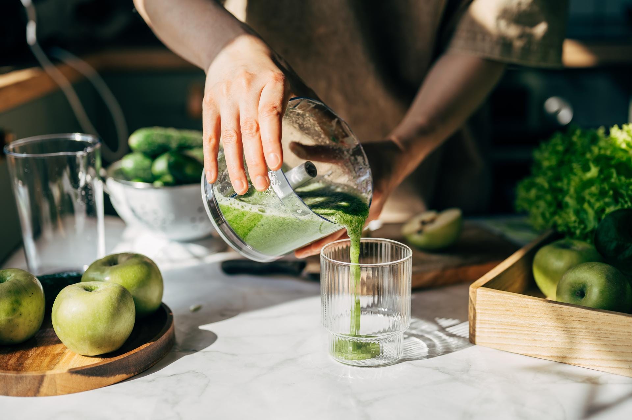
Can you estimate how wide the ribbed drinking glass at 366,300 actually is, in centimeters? Maybe 8.1 cm.
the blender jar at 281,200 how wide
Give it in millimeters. roughly 153 mm
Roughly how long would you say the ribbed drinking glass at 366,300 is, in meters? I'd put the ribbed drinking glass at 366,300 at 0.117 m.
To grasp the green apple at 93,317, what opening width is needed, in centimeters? Looks like 7.4 cm.
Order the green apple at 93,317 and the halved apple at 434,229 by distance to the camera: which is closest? The green apple, by the look of it.
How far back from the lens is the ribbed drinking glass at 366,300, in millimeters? The depth is 839 mm.
